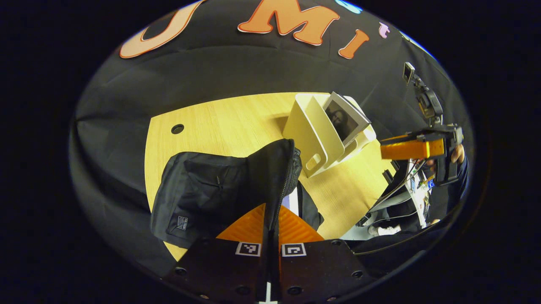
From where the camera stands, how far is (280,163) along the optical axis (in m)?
0.138

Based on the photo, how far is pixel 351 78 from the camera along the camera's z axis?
1.812 ft

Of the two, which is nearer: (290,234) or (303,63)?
(290,234)

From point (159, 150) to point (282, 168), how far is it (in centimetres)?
46.5

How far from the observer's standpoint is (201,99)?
1.586 feet

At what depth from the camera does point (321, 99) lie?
41.8 cm

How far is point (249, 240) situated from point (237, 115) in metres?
0.522

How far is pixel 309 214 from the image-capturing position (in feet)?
0.943

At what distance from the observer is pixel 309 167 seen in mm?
427

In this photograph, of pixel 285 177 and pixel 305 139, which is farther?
pixel 305 139

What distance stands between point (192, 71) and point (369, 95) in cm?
100.7

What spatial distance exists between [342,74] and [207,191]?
85.0 cm

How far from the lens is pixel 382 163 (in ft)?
1.906

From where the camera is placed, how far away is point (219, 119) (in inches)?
19.26

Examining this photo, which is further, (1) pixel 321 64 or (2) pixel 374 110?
(2) pixel 374 110

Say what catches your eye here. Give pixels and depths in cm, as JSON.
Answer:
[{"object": "schoolbag", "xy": [219, 190], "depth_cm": 29.7}]

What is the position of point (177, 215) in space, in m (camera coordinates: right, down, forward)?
(-0.213, 0.160, 0.232)

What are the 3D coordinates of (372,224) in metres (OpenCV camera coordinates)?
(1.330, 1.032, 1.130)
